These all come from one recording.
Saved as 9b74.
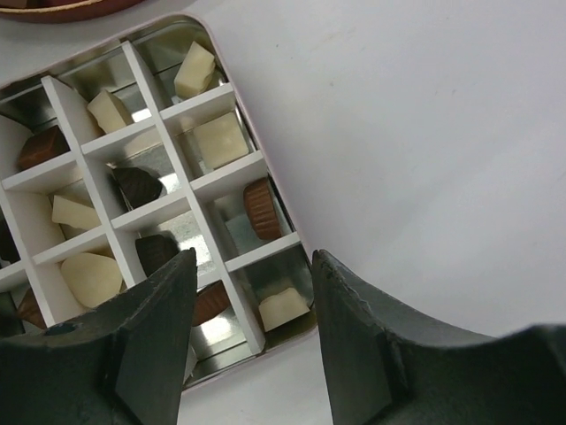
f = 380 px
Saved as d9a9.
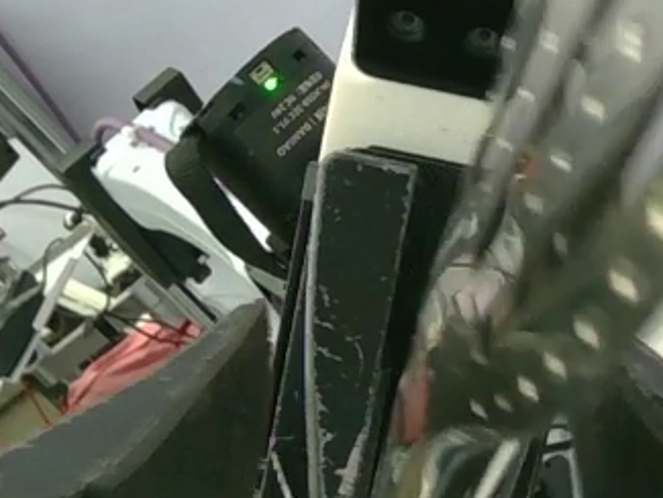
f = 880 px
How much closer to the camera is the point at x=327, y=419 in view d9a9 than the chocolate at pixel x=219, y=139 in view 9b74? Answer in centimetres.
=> 4.3
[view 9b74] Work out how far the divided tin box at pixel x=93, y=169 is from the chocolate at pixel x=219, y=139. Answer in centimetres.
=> 7.2
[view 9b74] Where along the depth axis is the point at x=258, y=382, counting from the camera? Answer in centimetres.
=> 23.8
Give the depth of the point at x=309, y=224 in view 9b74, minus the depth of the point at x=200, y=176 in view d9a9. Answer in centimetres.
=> -11.5
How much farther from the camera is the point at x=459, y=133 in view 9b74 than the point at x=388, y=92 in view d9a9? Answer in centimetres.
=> 3.7
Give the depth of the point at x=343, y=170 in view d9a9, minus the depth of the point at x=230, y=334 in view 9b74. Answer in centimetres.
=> -3.6
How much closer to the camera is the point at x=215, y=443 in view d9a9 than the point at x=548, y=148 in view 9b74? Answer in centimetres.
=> 14.5
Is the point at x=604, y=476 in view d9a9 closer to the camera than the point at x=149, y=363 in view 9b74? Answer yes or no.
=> No.
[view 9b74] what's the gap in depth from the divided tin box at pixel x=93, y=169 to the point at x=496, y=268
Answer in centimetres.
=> 5.6
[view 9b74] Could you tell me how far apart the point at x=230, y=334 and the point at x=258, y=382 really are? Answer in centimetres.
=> 3.6
